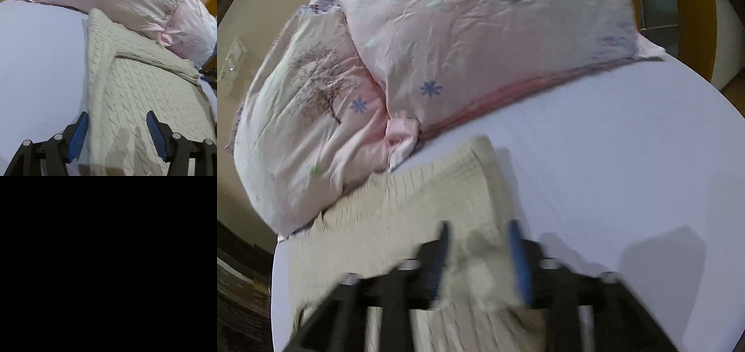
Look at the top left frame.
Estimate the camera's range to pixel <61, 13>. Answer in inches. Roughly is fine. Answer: About 11 in.
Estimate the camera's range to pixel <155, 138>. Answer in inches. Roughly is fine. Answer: About 3 in.
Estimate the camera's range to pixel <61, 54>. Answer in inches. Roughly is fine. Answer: About 7 in.
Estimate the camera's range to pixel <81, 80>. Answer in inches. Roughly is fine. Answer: About 6 in.
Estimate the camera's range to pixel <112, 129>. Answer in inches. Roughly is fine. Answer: About 5 in.
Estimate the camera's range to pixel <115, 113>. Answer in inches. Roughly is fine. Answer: About 6 in.
